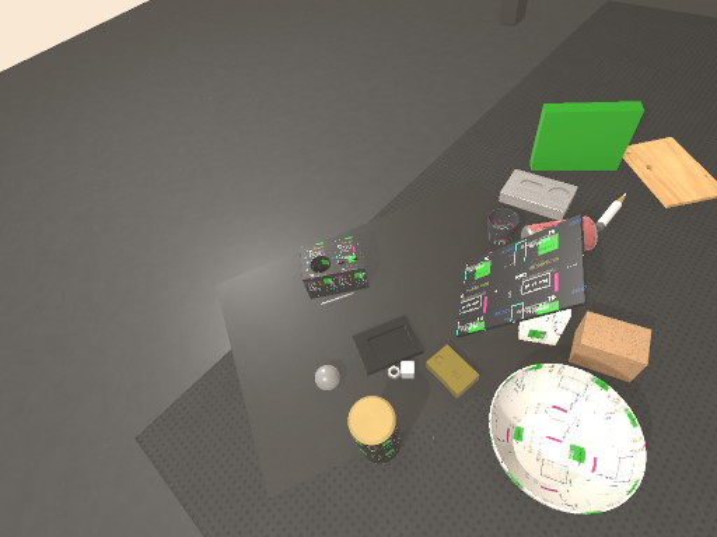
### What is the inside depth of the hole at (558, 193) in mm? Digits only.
6

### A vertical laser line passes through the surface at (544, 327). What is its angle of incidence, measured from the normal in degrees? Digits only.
90

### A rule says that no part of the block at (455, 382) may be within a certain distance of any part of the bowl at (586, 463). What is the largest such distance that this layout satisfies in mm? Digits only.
62

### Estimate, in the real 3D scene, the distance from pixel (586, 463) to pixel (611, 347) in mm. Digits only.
174

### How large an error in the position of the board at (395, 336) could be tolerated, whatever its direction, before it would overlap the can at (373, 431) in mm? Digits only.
79

